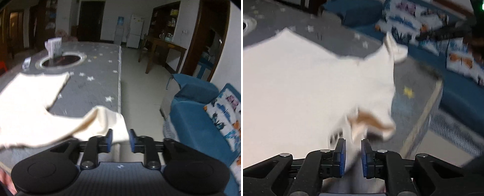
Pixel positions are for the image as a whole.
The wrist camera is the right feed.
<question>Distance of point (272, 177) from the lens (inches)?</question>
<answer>2.5 in</answer>
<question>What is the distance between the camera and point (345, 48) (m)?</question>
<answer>0.429 m</answer>
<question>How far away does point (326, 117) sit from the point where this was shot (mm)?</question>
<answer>243 mm</answer>
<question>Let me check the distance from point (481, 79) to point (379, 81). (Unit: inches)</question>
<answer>50.9 in</answer>
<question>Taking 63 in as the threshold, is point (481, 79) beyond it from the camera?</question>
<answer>no</answer>
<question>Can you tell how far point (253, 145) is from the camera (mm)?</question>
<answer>182 mm</answer>
